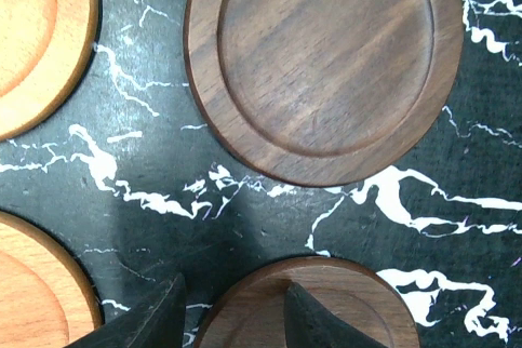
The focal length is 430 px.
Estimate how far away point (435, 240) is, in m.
0.160
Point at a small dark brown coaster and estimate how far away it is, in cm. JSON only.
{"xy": [369, 307], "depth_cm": 15.4}
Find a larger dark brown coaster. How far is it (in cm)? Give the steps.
Pixel: (321, 71)
Edge pixels: (189, 80), (454, 80)
Span in pixels = 454 - 189 = 265 px
True span ≈ 8.6 cm
Depth = focal length × true span / span in pixels = 430 × 8.6 / 265 = 14.0 cm
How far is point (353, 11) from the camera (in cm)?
13.1
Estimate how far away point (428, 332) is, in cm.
17.0
